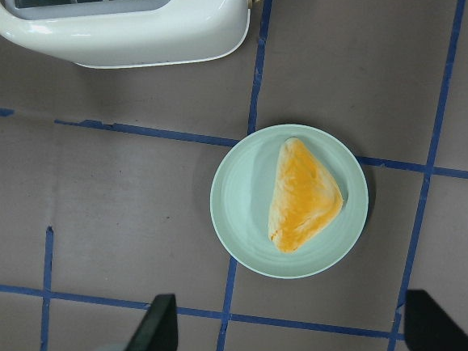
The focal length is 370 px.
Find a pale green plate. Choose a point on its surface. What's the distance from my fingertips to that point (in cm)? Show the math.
Where the fingertips would meet: at (288, 302), depth ~ 16.0 cm
Pale green plate: at (241, 194), depth ~ 48.4 cm
Forward = object depth - fingertip depth = 48.4 - 16.0 = 32.4 cm
Right of the fingertips ~ -4.0 cm
Down from the fingertips ~ -1.7 cm
Straight-line distance = sqrt(forward**2 + right**2 + down**2) = sqrt(32.4**2 + (-4.0)**2 + (-1.7)**2) = 32.7 cm
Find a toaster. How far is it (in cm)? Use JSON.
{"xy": [99, 19], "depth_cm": 30.4}
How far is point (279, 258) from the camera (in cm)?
49.6
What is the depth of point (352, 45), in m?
0.467
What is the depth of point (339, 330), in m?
0.520
